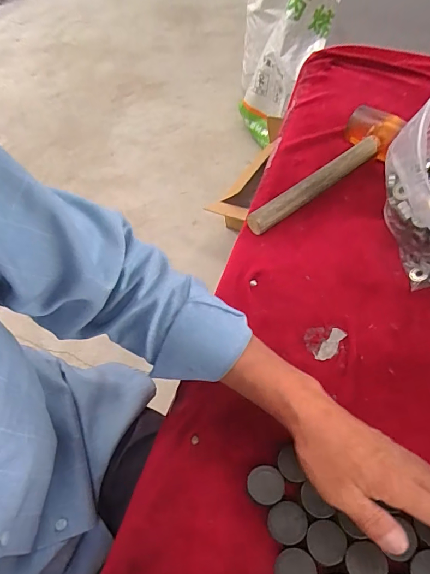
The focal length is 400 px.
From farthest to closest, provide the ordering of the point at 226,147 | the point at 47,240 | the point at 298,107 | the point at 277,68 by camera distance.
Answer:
the point at 226,147 → the point at 277,68 → the point at 298,107 → the point at 47,240

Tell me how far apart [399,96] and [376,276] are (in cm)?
40.2

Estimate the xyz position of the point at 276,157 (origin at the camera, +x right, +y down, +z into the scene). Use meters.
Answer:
(0.095, -0.193, 0.625)

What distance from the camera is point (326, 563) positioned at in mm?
295

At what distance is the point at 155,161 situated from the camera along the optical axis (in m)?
1.80

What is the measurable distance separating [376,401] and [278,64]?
4.881ft

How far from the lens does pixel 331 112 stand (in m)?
0.70

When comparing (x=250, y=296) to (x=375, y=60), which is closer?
(x=250, y=296)

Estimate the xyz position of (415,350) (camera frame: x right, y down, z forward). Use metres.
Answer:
(0.219, 0.071, 0.422)

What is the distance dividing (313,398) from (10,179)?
272 mm

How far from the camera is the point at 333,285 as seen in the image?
481mm

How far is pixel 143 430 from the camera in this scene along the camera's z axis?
0.45m

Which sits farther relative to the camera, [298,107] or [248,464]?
[298,107]

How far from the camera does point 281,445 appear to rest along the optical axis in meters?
0.35

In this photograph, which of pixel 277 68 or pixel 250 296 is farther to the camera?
pixel 277 68

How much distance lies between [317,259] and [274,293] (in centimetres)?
7.9

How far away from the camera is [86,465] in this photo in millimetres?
415

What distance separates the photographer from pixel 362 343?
0.43m

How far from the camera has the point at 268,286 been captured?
0.48m

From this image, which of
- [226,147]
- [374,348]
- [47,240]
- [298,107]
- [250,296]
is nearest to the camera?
[47,240]

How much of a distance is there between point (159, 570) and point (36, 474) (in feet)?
0.45

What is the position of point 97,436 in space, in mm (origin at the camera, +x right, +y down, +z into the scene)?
(-134, 174, 447)

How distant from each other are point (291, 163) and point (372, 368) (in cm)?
34.9
